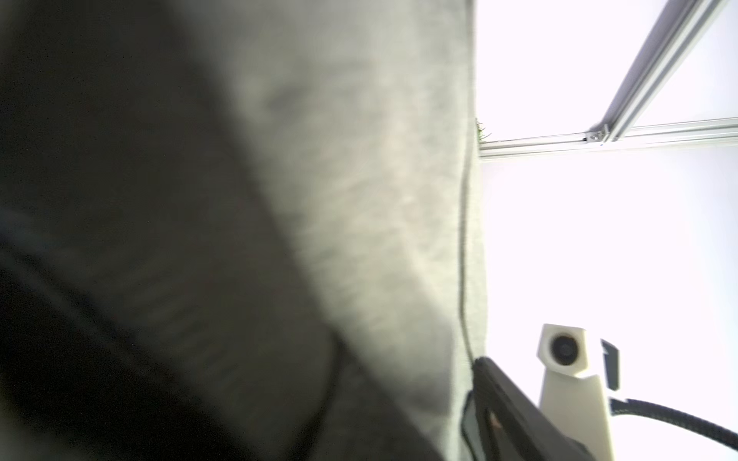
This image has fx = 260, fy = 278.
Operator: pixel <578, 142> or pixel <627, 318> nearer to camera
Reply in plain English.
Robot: The nearer one is pixel <627, 318>.
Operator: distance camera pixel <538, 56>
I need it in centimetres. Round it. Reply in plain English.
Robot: It's roughly 47 cm from the lens.
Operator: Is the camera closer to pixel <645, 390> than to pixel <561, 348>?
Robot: no
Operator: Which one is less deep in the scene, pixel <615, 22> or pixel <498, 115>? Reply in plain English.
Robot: Pixel <615, 22> is closer to the camera.
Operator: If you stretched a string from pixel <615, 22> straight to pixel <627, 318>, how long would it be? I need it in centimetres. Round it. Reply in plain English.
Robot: Around 51 cm.
